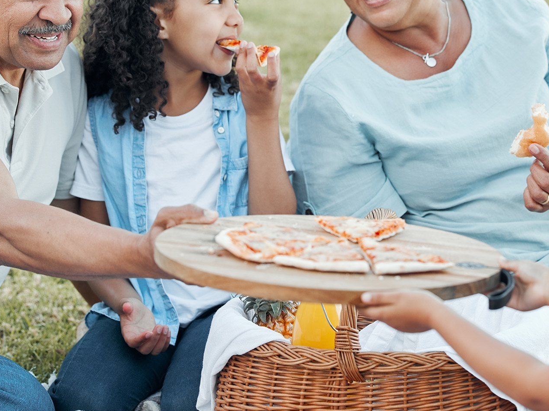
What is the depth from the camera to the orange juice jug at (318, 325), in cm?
307.8
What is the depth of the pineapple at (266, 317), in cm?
321.3
